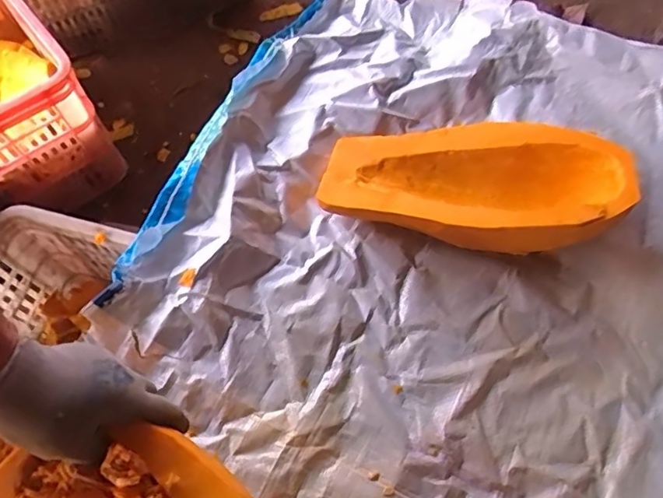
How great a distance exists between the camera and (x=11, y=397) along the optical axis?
35.2cm

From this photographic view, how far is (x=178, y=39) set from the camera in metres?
1.17

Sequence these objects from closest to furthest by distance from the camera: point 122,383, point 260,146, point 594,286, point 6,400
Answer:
point 6,400 → point 122,383 → point 594,286 → point 260,146

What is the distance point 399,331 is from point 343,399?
0.286 feet

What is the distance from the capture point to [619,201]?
49.8 cm

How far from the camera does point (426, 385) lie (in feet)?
1.71

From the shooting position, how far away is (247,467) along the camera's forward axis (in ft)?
1.62

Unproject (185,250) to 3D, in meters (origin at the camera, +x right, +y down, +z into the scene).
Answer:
(-0.151, 0.002, 0.562)

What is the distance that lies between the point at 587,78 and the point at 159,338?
1.807 ft

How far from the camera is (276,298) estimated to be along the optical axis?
0.55 m

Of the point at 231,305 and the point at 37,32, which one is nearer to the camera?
the point at 231,305

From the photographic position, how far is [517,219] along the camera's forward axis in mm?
496

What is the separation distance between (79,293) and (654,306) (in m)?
0.79

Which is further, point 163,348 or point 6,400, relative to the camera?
point 163,348

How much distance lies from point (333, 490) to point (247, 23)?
40.69 inches

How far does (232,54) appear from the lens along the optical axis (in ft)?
3.79

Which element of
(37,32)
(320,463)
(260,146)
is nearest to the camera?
(320,463)

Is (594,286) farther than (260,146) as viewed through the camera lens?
No

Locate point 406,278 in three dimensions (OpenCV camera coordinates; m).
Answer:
(0.079, 0.031, 0.570)

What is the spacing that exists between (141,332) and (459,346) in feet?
1.02

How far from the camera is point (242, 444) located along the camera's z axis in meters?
0.50

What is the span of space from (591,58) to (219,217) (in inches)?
18.06

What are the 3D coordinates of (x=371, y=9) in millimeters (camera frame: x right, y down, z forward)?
(52, -313, 712)
